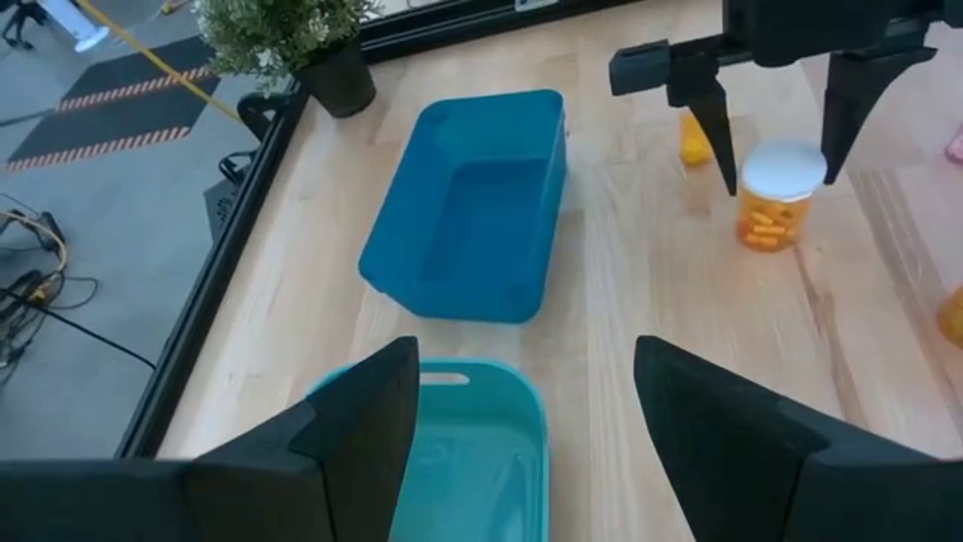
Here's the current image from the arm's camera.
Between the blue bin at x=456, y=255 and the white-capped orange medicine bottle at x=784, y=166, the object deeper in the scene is the blue bin.
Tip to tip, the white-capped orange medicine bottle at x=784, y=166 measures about 74 millimetres.
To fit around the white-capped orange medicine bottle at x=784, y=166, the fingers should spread 42 millimetres.
